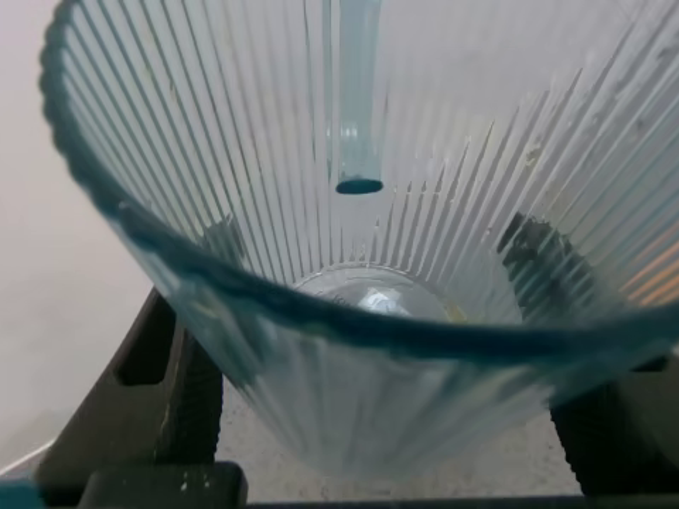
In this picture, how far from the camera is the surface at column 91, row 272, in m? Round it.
0.35m.
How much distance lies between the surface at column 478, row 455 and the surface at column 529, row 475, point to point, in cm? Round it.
3cm.
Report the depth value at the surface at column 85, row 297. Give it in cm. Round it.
37cm.
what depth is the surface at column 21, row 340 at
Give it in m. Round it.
0.37m.
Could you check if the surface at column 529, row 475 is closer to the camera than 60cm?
Yes.
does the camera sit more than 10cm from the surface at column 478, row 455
Yes.
